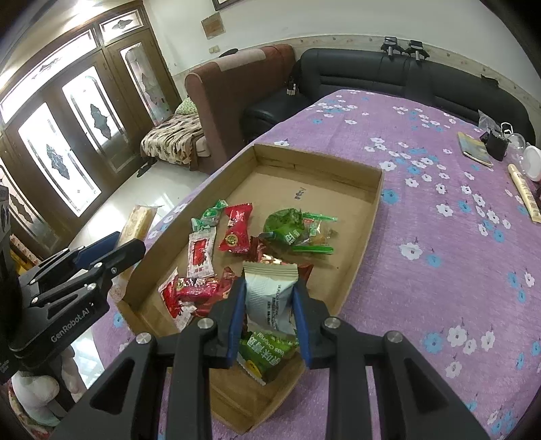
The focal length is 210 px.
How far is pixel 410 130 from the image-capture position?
332 mm

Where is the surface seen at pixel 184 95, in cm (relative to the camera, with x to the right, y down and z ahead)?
(-128.0, -201.4, 248.7)

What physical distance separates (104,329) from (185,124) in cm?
213.8

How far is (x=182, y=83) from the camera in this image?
2305 millimetres

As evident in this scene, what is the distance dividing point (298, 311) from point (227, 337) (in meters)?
0.04

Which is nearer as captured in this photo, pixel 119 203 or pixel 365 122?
pixel 365 122

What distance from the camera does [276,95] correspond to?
1.26m

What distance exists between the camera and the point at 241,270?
8.49 inches

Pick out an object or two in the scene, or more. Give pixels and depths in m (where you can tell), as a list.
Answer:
- shallow cardboard box [372,202]
- booklet [475,149]
- small white snack packet [270,298]: 0.107 m

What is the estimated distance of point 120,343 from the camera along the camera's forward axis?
0.578 ft

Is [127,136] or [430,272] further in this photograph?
[127,136]

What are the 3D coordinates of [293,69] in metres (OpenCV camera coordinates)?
(0.190, -1.255, 1.280)

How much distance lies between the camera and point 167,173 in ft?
6.77

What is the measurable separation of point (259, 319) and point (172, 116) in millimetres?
3000

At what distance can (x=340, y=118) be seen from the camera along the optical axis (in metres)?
0.40

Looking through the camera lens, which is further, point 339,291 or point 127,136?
point 127,136

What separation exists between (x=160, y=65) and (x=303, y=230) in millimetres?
3408

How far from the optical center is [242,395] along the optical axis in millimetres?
137
